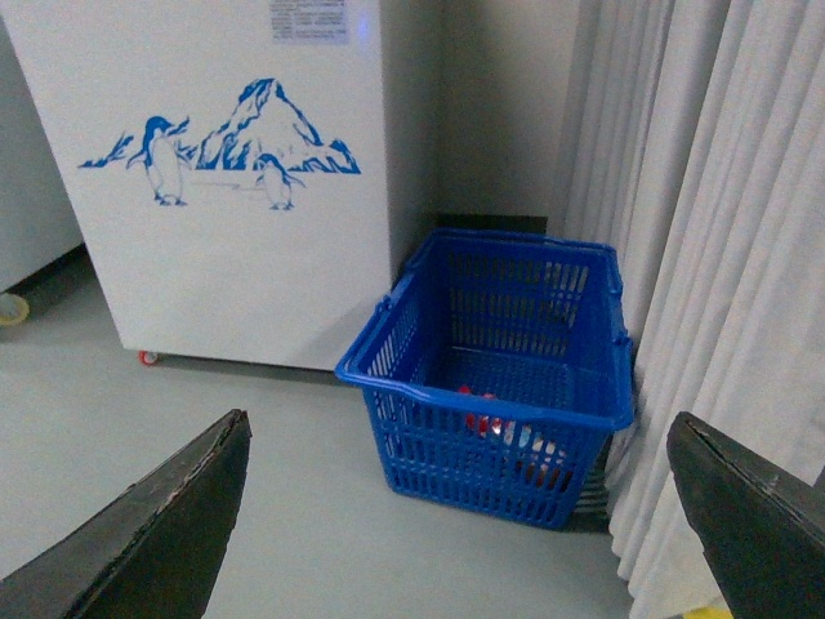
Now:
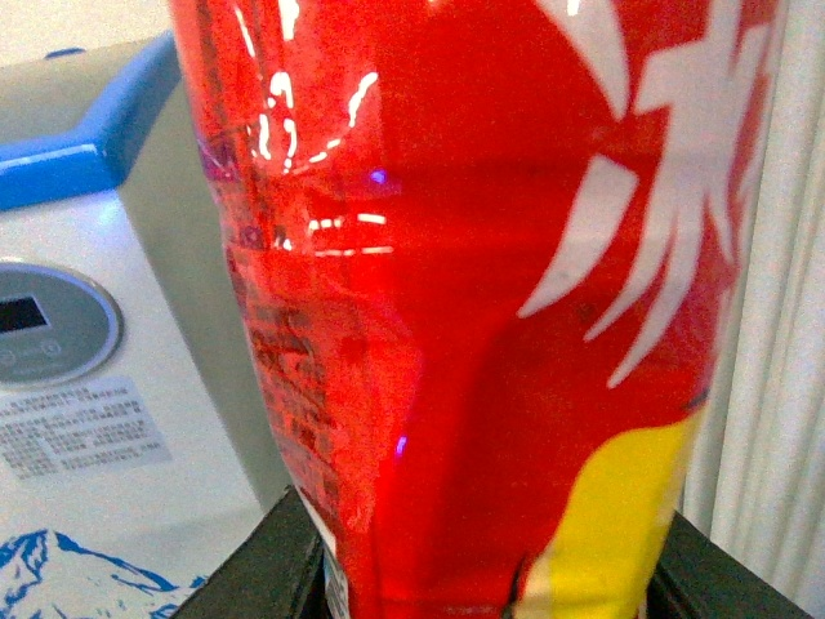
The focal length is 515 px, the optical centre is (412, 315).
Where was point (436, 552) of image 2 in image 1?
out of view
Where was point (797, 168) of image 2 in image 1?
out of view
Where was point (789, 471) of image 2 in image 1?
out of view
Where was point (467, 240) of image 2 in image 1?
out of view
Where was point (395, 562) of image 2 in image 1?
out of view
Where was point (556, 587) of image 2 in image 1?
out of view
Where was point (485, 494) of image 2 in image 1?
out of view
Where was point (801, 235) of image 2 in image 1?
out of view
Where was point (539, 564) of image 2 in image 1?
out of view
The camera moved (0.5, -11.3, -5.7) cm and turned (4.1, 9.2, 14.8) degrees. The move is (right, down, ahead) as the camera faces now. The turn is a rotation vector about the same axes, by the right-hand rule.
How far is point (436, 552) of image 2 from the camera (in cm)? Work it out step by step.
Match in image 1: out of view, so can't triangulate
Depth: about 6.1 cm
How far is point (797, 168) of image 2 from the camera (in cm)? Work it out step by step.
Match in image 1: out of view, so can't triangulate
Depth: about 32.7 cm
